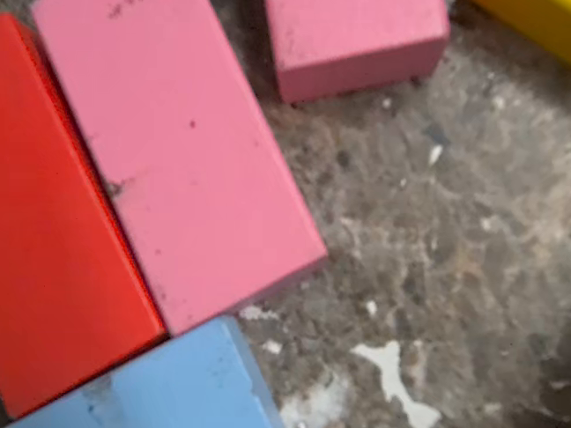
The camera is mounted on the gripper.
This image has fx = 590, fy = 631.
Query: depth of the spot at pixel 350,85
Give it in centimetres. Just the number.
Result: 11
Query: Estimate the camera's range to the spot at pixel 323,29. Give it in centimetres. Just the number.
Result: 10
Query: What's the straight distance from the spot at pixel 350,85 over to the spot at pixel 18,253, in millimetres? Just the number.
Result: 64
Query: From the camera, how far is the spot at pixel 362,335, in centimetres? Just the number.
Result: 11
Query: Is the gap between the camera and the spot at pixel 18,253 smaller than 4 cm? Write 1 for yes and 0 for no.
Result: 0
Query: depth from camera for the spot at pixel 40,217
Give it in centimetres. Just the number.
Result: 10
